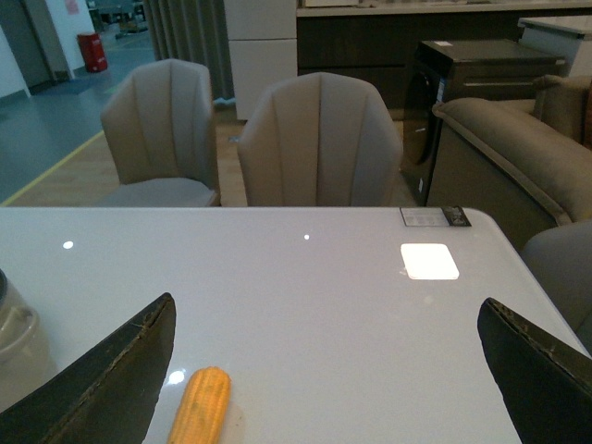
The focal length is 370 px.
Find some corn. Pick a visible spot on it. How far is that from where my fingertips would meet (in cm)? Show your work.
Where the fingertips would meet: pixel (325, 309), depth ~ 10.0 cm
Corn: pixel (200, 419), depth ~ 36.8 cm
Forward = object depth - fingertip depth = 36.8 - 10.0 = 26.8 cm
Right of the fingertips ~ -10.5 cm
Down from the fingertips ~ 17.2 cm
Straight-line distance = sqrt(forward**2 + right**2 + down**2) = sqrt(26.8**2 + (-10.5)**2 + 17.2**2) = 33.5 cm
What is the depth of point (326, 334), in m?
0.53
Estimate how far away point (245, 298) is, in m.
0.60
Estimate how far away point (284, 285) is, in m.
0.62
